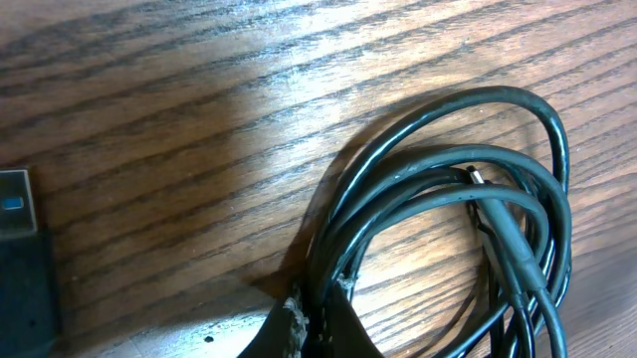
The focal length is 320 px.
The distance from the camera to pixel (592,180) is 5.5 inches.
Checking pixel (498,99) against pixel (97,58), the one with less depth is pixel (97,58).
From the viewpoint of this photo, pixel (430,133) is 4.0 inches away.
Along the viewing axis, pixel (482,214) lies beyond pixel (23,230) by 1.8 inches.
In this image, the depth of the silver-tipped plug near (476,179) is roughly 4.0 inches.
The vector from the silver-tipped plug near (476,179) to pixel (23,230) has a length of 4.6 inches.
